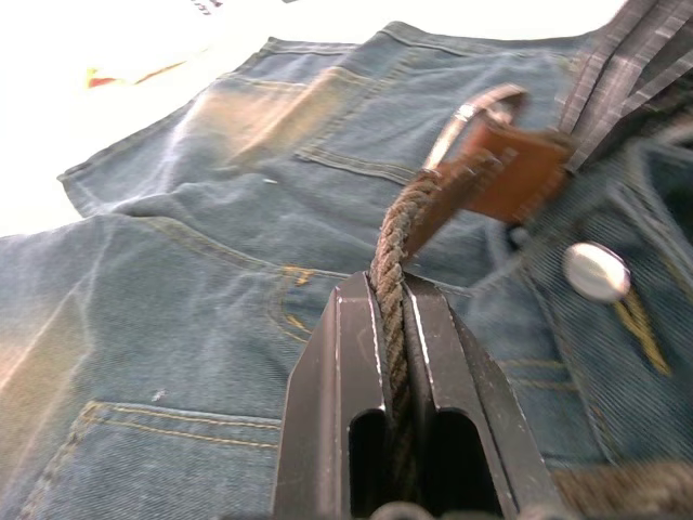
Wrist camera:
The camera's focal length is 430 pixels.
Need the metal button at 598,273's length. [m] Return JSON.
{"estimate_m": 0.021}
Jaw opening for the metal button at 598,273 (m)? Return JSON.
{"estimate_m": 0.014}
